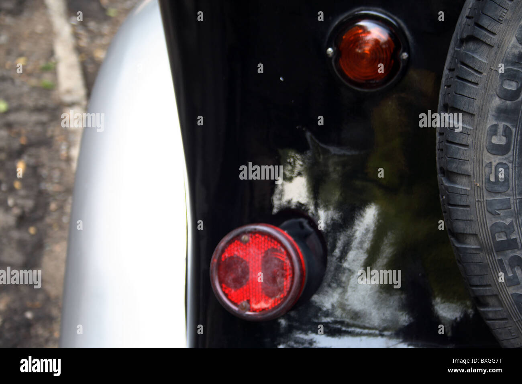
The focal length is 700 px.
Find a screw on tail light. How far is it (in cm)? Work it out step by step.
Pixel: (261, 270)
Opposite edges: (211, 285), (321, 253)
Size in the image = √((321 - 211)² + (285 - 253)²) = 115 px
Real size ≈ 10.0 cm
Depth = focal length × real size / size in the image = 700 × 10.0 / 115 = 60.9 cm
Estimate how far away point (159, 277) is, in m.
0.659
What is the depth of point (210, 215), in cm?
64.5
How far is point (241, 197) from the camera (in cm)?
63.6
